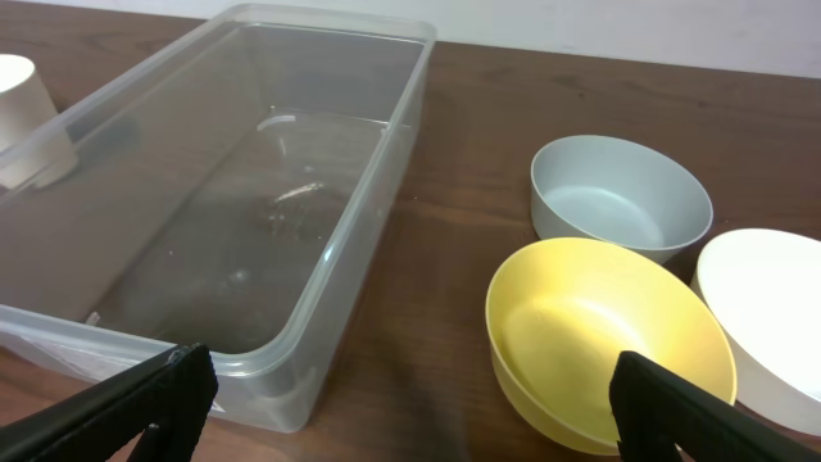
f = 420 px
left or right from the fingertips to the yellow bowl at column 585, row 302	Right
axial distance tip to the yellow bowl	15.1 centimeters
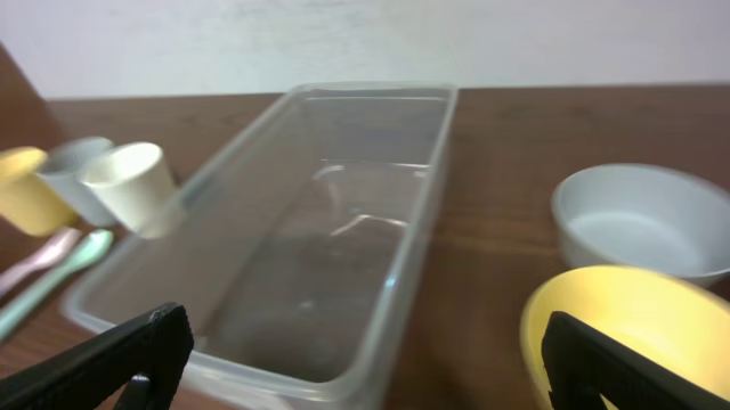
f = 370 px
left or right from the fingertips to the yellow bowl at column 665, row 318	Right
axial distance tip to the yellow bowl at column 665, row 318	10.7 centimeters
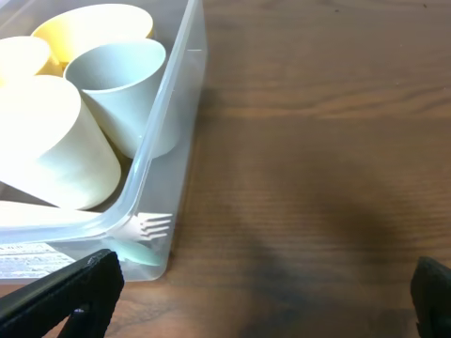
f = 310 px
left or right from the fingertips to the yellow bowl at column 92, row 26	Left
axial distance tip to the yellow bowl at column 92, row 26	29.1 centimeters
